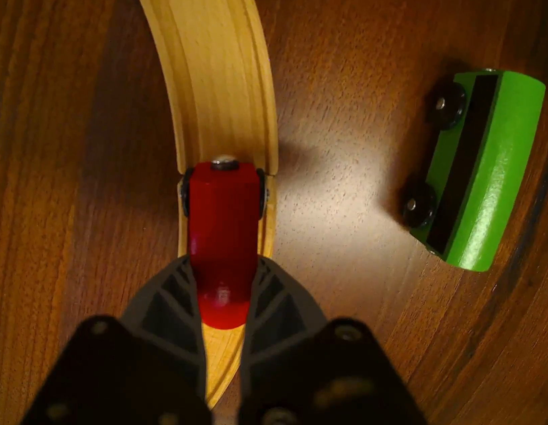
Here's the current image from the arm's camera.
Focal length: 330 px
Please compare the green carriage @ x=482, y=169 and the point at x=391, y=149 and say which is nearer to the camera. The green carriage @ x=482, y=169, by the look of it.
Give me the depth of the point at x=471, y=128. About 118 millimetres.
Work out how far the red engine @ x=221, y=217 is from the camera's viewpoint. Approximately 102 millimetres.
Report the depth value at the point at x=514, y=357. 195 millimetres, roughly.
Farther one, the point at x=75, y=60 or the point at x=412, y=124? The point at x=412, y=124 sits farther back.
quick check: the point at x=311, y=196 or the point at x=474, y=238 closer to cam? The point at x=474, y=238, by the look of it.
